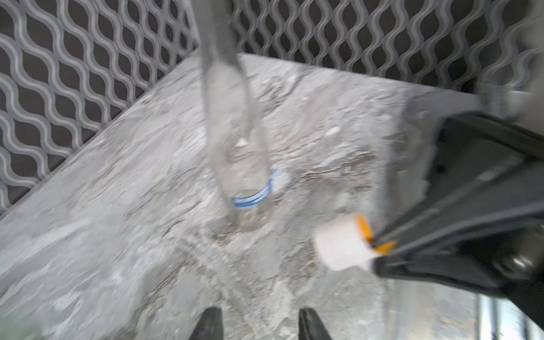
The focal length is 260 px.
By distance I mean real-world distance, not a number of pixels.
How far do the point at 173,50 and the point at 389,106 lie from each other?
59.5 centimetres

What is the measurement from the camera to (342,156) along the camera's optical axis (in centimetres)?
48.6

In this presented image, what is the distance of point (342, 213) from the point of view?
1.350ft

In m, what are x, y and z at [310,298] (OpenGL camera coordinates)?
(0.049, -0.155, -0.337)

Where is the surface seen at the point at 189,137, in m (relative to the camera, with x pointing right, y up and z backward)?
(-0.173, 0.065, -0.547)

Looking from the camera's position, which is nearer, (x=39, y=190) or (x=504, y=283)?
(x=504, y=283)

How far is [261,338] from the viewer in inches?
12.25

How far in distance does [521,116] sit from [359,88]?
505 mm

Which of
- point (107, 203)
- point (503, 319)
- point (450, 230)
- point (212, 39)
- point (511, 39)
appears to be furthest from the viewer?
point (511, 39)

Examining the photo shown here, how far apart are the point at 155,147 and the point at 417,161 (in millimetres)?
495

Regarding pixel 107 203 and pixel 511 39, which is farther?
pixel 511 39

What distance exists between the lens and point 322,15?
640 mm

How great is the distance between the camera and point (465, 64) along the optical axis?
0.573m

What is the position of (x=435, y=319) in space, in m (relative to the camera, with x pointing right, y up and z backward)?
(0.194, -0.166, -0.316)

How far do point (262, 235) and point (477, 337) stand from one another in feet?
0.912

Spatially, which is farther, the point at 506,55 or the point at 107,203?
the point at 506,55

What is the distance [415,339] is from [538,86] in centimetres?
28.9

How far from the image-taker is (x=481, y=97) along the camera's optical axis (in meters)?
0.560

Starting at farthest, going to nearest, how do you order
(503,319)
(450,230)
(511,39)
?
1. (511,39)
2. (503,319)
3. (450,230)

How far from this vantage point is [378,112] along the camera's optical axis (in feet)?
1.820

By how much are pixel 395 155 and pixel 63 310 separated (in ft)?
1.832

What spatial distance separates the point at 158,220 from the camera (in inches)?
16.65

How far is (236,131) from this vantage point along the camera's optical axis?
0.902 ft
